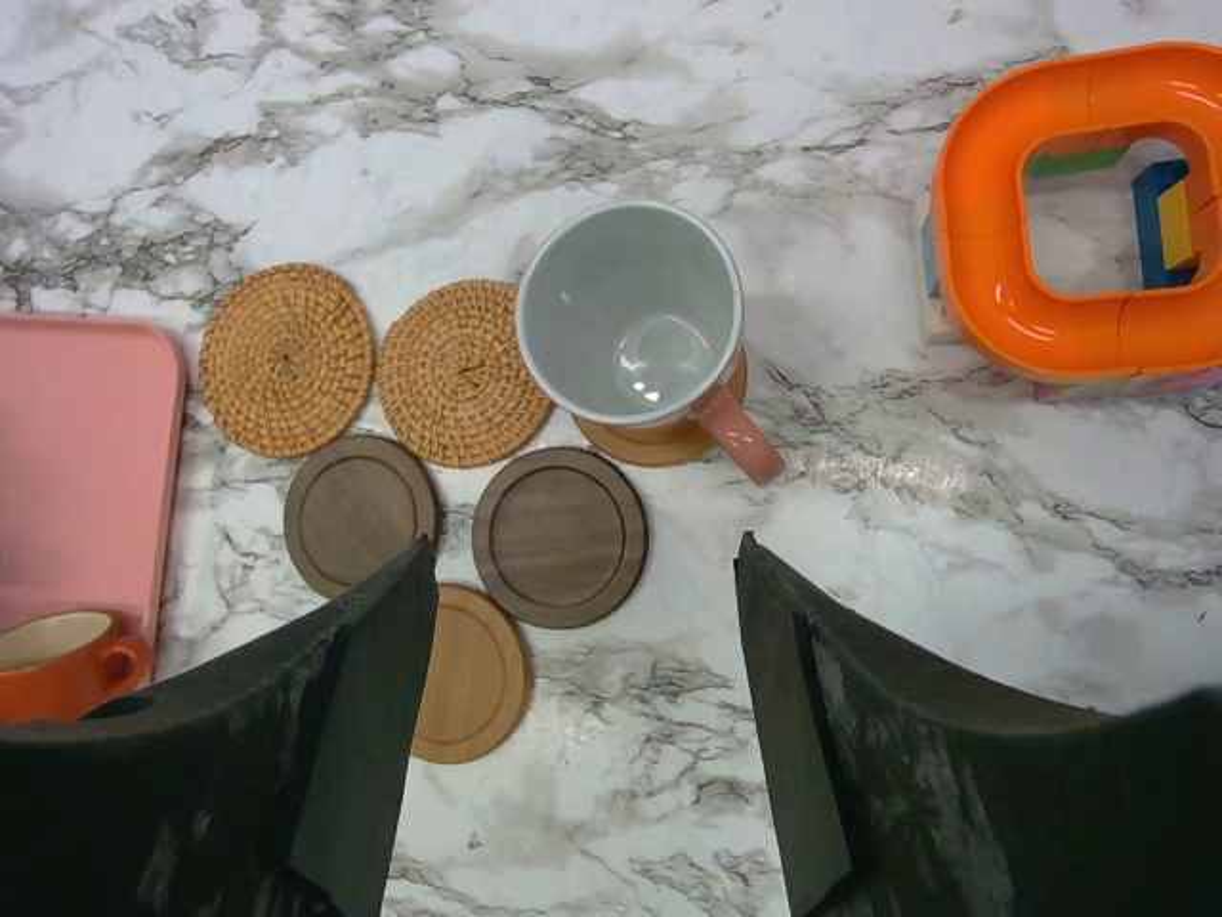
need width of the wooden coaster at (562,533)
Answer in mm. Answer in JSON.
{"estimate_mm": 88}
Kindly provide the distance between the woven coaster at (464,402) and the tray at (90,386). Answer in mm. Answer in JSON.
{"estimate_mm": 238}
